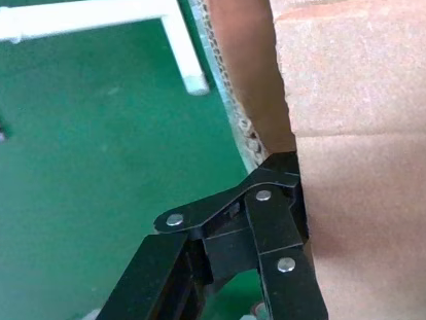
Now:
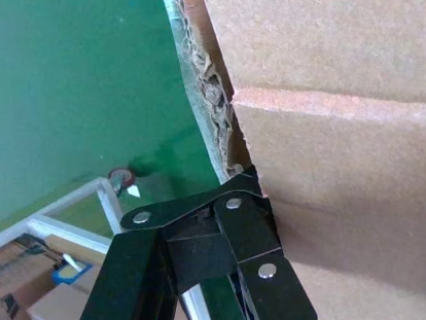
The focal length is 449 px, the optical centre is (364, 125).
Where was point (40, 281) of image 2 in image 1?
out of view
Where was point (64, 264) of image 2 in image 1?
out of view
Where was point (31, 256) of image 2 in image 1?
out of view
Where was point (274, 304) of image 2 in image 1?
on the gripper
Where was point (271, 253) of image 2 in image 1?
on the gripper
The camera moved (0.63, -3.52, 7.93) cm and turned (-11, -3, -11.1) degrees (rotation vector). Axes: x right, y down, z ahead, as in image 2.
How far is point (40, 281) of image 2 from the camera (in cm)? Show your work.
Same point in image 1: out of view, so can't triangulate
Depth by eye ~ 126.1 cm
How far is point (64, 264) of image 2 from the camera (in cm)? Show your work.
Same point in image 1: out of view, so can't triangulate
Depth by eye ~ 132.4 cm
